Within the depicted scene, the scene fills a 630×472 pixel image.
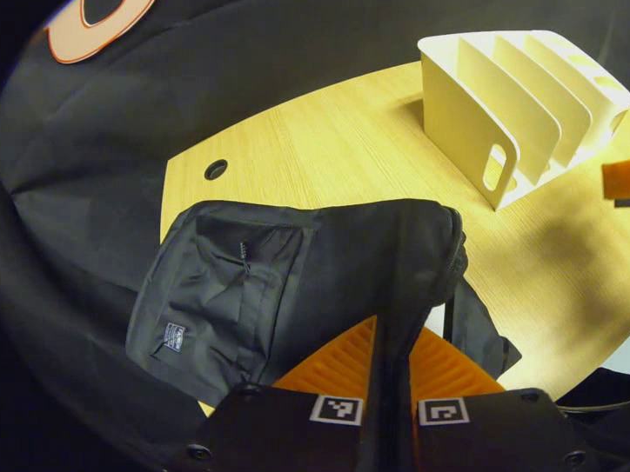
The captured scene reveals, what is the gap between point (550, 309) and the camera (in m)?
0.226

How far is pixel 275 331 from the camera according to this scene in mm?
257

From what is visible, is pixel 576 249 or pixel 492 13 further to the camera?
pixel 492 13

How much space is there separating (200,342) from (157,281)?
10.8 centimetres

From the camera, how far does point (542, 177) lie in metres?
0.287

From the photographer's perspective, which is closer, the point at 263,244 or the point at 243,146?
the point at 263,244

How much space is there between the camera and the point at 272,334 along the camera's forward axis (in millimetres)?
256

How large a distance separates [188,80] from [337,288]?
19.81 inches

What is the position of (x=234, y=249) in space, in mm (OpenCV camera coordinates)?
(-91, 18, 303)

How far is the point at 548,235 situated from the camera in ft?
0.861

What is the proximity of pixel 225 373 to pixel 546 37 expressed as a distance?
2.400 ft

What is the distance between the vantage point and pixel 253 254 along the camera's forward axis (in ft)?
0.970

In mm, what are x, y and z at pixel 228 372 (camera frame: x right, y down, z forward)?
(-98, 157, 246)

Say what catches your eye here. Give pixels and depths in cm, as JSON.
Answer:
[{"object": "wooden table", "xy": [346, 148], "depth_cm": 42.2}, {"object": "white bookshelf", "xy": [521, 104], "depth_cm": 22.2}, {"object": "black schoolbag", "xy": [269, 278], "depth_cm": 28.0}]

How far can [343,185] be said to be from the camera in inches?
15.45

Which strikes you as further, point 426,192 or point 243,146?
point 243,146

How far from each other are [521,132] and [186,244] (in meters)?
0.450

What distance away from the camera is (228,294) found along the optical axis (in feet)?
0.929
